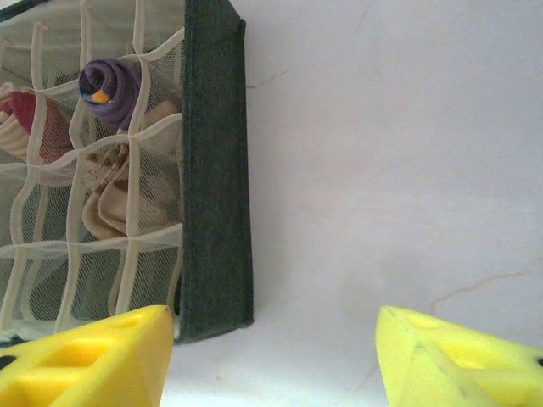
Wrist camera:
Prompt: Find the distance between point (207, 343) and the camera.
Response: 30.3 centimetres.

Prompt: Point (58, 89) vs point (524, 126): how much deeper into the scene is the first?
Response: 7.5 centimetres.

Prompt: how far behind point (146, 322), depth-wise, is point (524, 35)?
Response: 17.7 centimetres.

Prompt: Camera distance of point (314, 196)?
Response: 29.3 centimetres.

